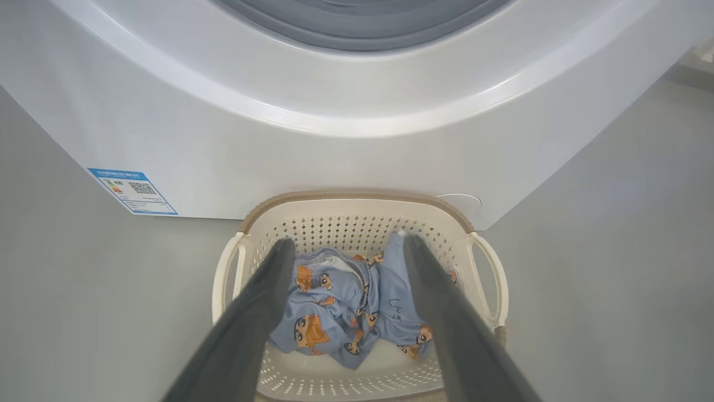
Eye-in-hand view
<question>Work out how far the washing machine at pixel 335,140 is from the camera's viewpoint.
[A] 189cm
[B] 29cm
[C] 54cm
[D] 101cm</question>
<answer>B</answer>
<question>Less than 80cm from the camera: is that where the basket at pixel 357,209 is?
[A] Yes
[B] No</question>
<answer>A</answer>
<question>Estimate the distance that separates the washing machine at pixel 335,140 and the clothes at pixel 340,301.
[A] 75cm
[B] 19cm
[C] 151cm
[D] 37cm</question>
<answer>B</answer>
